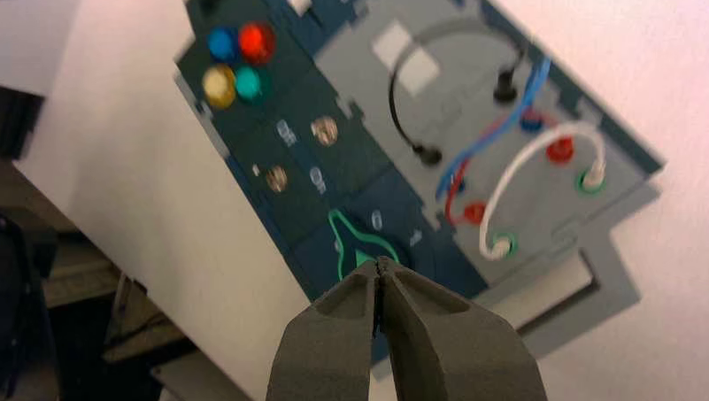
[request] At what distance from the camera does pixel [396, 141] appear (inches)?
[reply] The camera is 9.7 inches from pixel [396, 141].
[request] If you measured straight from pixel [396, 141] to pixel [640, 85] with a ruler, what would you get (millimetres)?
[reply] approx 180 millimetres
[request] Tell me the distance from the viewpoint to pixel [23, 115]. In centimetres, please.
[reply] The camera is 57.3 centimetres from pixel [23, 115].
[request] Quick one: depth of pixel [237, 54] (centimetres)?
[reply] It's about 30.5 centimetres away.
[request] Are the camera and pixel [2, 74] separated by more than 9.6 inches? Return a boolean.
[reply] true
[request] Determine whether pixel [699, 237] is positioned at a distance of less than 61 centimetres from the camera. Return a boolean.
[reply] true
